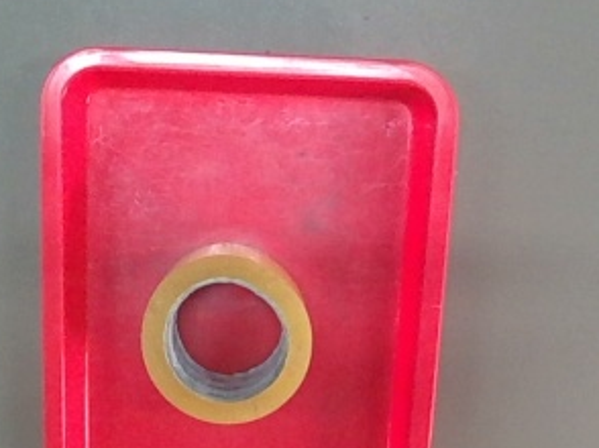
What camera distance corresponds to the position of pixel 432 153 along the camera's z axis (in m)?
0.516

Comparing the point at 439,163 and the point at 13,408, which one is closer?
the point at 439,163

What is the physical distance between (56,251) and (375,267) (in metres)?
0.216

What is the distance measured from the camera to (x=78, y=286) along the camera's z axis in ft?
1.749

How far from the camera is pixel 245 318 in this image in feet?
1.803

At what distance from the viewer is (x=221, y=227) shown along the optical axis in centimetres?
54.0

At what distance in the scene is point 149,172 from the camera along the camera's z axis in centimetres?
53.3

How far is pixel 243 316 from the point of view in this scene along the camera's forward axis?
0.549 metres

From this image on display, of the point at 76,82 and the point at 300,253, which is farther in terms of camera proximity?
the point at 300,253

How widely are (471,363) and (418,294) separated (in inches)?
2.92

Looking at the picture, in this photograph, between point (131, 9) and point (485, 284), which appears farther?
point (485, 284)

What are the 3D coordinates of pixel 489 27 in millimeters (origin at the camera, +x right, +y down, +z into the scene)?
(125, -129, 533)

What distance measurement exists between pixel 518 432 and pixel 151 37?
37.9 cm

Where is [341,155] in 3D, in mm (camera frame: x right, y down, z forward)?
(28, -45, 538)

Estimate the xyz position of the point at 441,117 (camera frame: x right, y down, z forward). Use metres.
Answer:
(0.089, -0.067, 0.510)

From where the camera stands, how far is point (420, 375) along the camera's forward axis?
0.536 metres

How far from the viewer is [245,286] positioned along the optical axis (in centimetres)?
50.2

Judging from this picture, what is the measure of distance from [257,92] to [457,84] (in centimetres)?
13.3

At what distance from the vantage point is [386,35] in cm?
53.0

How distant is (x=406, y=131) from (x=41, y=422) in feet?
1.081
